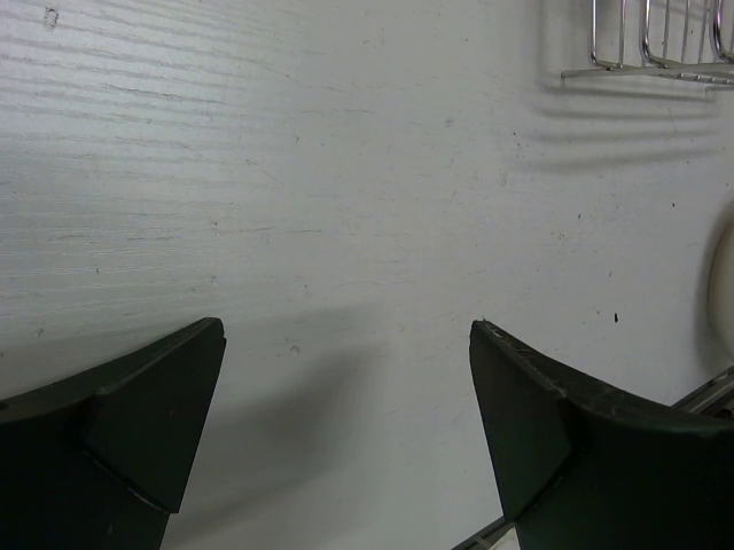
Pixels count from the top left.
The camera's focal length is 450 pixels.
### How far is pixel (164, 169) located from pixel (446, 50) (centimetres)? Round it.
13 centimeters

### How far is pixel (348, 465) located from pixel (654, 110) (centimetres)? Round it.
33 centimeters

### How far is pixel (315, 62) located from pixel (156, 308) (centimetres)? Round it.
10 centimeters

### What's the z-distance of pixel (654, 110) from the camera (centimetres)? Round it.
33 centimeters

